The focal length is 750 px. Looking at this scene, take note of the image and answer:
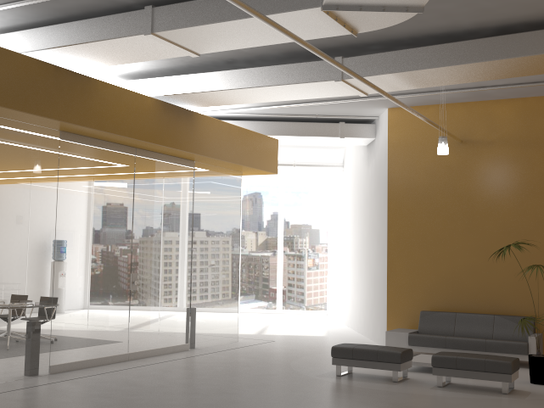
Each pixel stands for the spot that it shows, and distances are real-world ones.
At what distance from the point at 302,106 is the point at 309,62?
13.1 feet

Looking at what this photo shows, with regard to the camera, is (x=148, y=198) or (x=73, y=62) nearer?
(x=73, y=62)

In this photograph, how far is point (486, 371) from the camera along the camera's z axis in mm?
9666

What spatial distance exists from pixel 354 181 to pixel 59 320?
31.1ft

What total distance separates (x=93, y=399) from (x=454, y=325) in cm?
700

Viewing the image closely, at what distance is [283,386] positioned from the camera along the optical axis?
379 inches

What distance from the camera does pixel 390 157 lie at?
1428 centimetres

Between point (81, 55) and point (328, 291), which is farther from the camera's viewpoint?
point (328, 291)

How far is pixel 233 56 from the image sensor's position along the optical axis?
10.8 metres

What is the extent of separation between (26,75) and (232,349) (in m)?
6.44

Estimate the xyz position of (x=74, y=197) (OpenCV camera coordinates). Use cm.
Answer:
(-276, -9, 1039)

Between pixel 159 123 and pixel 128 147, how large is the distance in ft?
2.04

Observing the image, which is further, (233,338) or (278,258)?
(278,258)

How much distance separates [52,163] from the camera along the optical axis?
9986 millimetres

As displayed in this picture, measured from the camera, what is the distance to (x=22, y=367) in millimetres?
9468

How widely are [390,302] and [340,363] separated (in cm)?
374

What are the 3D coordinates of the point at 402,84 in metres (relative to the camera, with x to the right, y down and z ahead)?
(1.78, -1.64, 10.39)

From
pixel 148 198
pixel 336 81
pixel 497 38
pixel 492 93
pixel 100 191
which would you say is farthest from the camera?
pixel 492 93

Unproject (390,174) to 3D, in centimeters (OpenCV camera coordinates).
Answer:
(222, -56, 1426)

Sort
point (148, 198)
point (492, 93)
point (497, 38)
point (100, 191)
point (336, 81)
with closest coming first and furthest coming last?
point (497, 38), point (336, 81), point (100, 191), point (148, 198), point (492, 93)

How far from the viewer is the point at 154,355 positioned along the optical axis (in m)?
12.0

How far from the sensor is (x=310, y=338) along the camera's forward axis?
1543 cm

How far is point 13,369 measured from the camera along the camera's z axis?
30.6 ft
